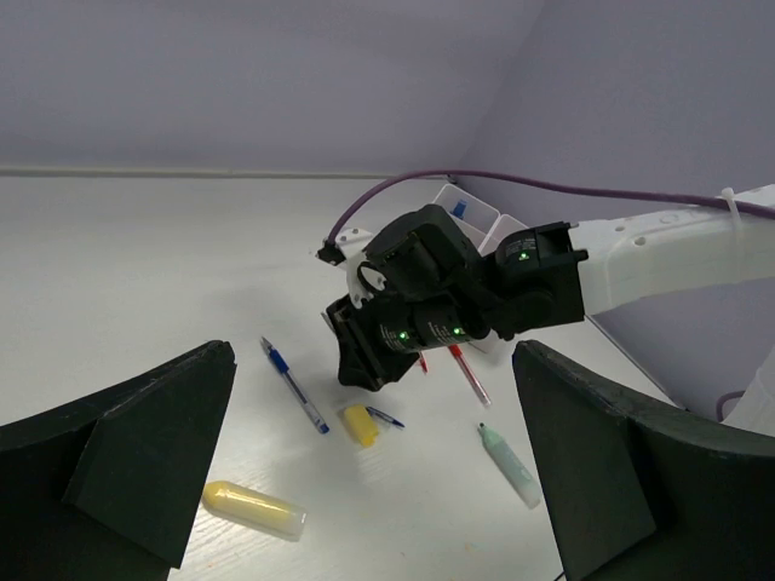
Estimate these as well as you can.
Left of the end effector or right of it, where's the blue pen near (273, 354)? left
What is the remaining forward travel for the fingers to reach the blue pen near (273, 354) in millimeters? 201 mm
